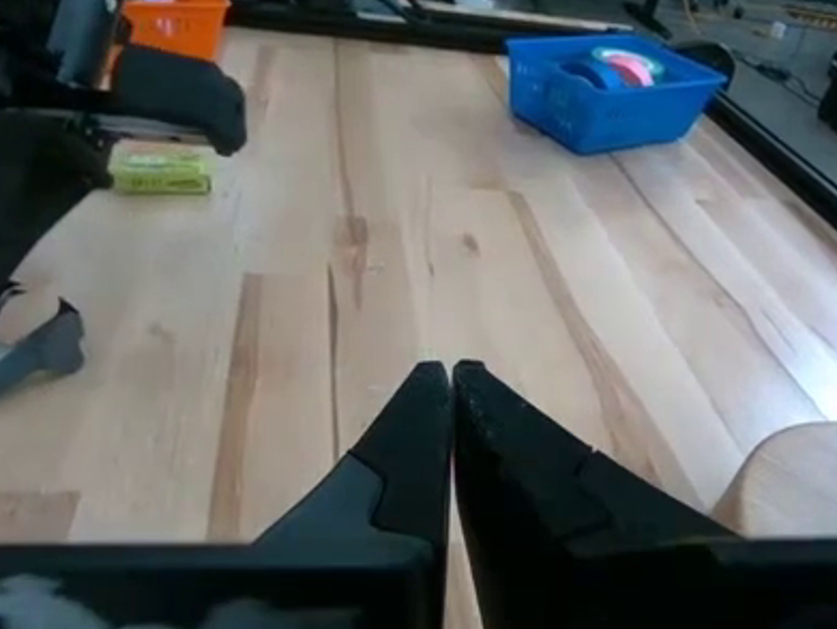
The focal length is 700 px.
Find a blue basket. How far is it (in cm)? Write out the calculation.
Pixel: (599, 121)
Endpoints: (509, 98), (717, 89)
Span in pixels = √((717 - 509)² + (98 - 89)²) = 208 px
Physical span ≈ 16.1 cm
Distance from the camera = focal length · physical span / span in pixels = 700 · 16.1 / 208 = 54.2 cm
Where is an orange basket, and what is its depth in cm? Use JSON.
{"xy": [174, 5], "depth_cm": 52.3}
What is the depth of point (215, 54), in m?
0.60
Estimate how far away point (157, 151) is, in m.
0.45
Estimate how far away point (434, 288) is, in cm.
36.5
